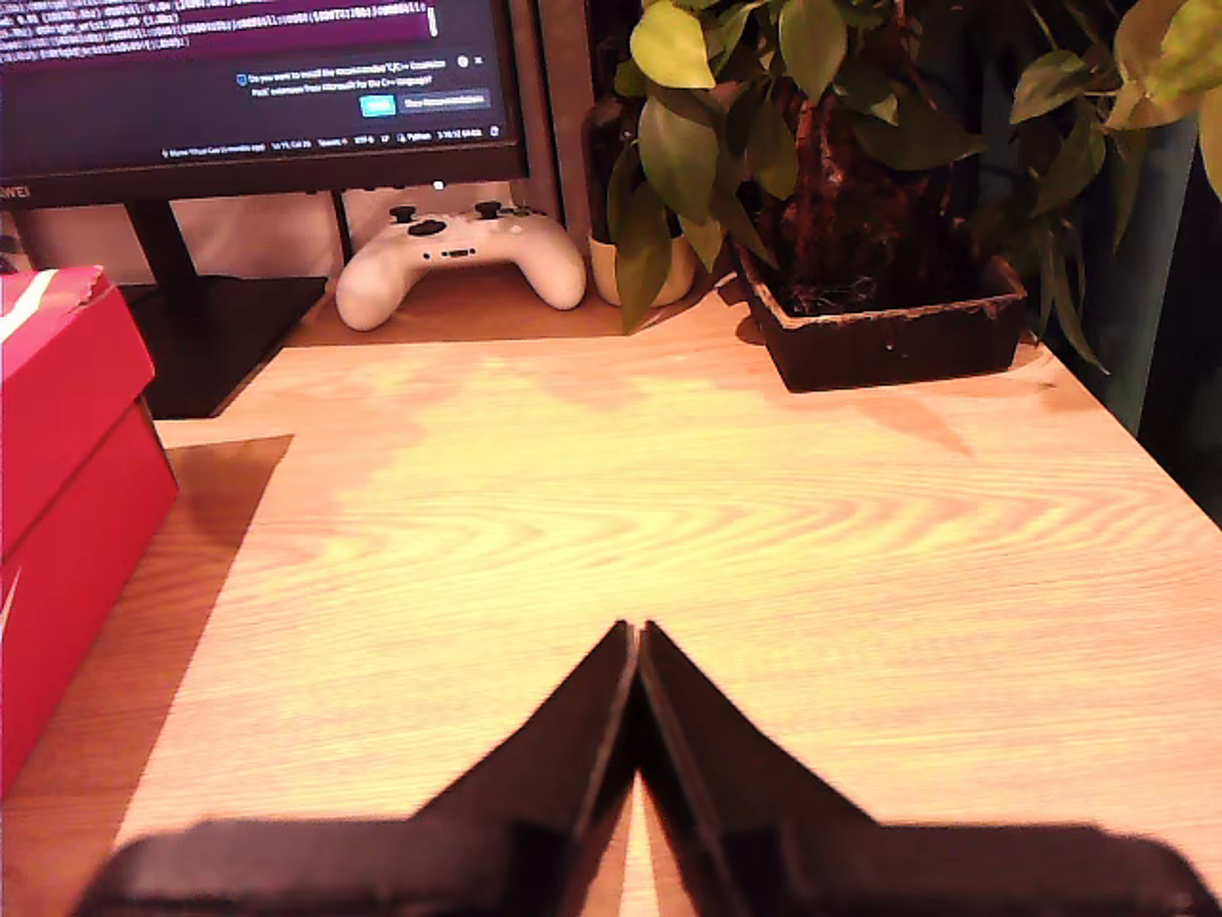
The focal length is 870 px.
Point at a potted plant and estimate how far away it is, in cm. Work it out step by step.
Position in the image: (804, 134)
Edge pixels: (608, 194), (1133, 194)
Span in the image = 1133 - 608 = 525 px
Physical span ~ 25.5 cm
Distance from the camera = focal length * physical span / span in the image = 870 * 25.5 / 525 = 42.3 cm
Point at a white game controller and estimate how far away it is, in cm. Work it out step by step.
Position in the image: (499, 234)
Edge pixels: (343, 272), (574, 248)
Span in the image = sqrt((574 - 343)**2 + (272 - 248)**2) = 232 px
Physical span ~ 14.6 cm
Distance from the camera = focal length * physical span / span in the image = 870 * 14.6 / 232 = 54.8 cm
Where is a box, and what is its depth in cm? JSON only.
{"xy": [86, 478], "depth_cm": 34.1}
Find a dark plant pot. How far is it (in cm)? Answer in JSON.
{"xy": [951, 339], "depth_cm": 42.7}
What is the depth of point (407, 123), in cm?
41.4
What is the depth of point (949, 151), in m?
0.405
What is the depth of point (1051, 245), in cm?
45.0
